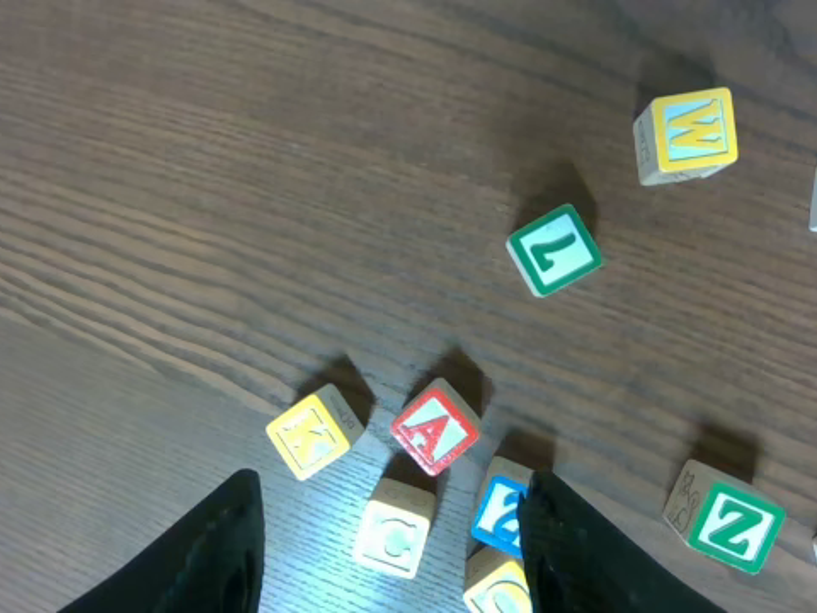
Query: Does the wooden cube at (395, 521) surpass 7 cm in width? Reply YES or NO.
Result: NO
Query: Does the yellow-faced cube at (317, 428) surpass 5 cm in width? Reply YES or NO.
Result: NO
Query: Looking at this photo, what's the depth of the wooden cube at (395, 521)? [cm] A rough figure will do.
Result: 24 cm
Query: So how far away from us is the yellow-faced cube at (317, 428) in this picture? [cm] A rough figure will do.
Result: 25 cm
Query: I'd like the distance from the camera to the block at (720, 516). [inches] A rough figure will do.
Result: 9 in
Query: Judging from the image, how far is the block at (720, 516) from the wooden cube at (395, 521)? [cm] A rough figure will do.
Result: 13 cm
